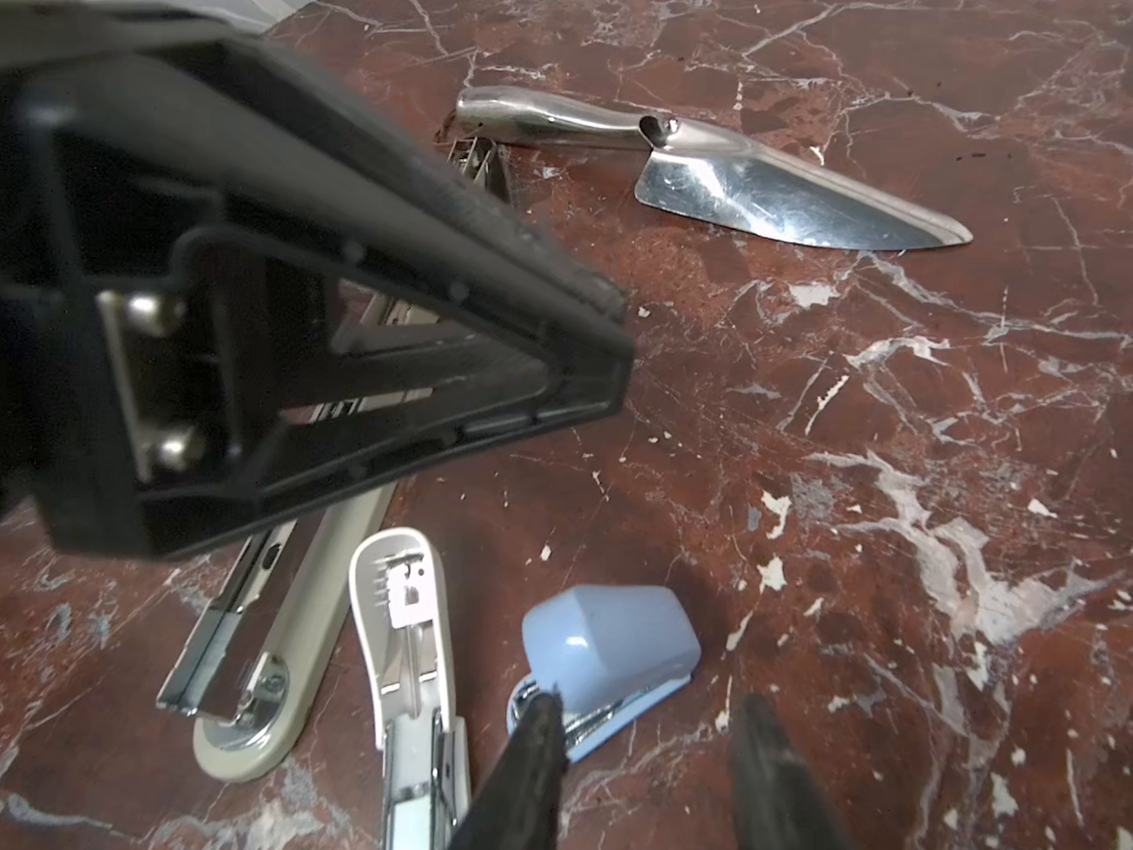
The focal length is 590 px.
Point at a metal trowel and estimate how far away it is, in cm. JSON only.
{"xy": [721, 179], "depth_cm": 29.6}
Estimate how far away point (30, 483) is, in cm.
8.2
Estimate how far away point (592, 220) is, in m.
0.320
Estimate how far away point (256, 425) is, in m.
0.095
